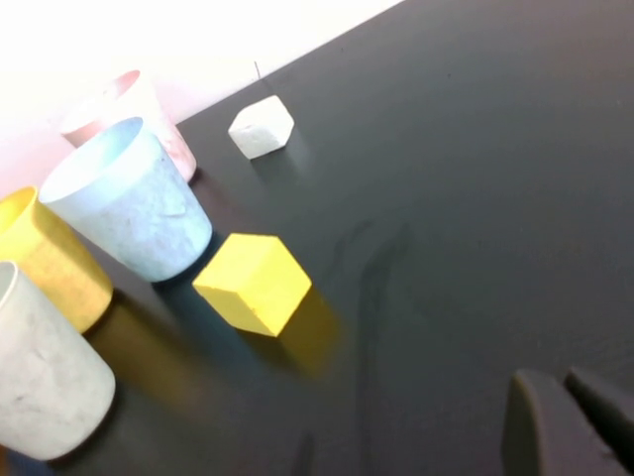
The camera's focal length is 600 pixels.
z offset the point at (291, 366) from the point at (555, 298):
0.040 m
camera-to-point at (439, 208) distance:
0.270 m
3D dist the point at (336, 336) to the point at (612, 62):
0.180 m
